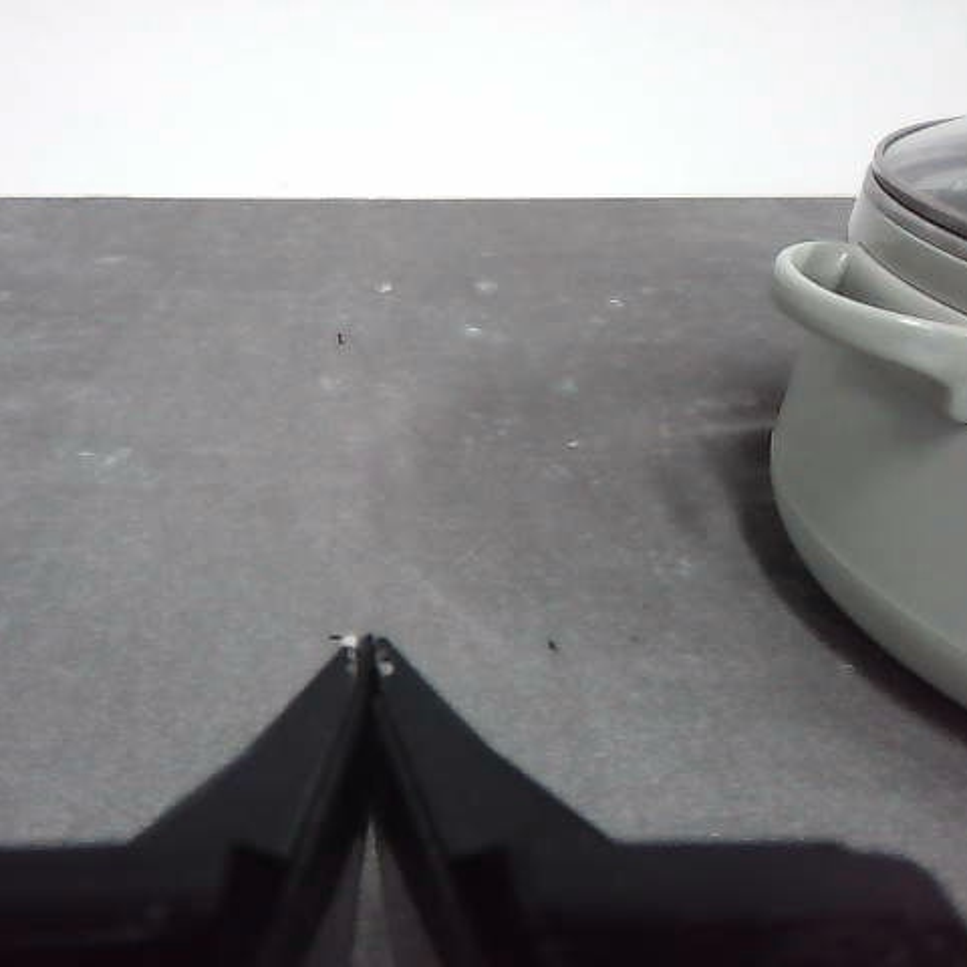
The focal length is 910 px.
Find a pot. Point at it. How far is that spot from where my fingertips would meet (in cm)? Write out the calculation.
Where the fingertips would meet: at (366, 669), depth ≈ 13.3 cm
Pot: at (897, 484), depth ≈ 26.0 cm
Forward = object depth − fingertip depth = 26.0 − 13.3 = 12.7 cm
Right of the fingertips ≈ 15.0 cm
Down from the fingertips ≈ -2.7 cm
Straight-line distance = √(forward² + right² + down²) = √(12.7² + 15.0² + (-2.7)²) = 19.8 cm
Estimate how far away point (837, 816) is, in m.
0.251
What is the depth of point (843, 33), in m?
0.691
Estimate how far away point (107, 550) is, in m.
0.347
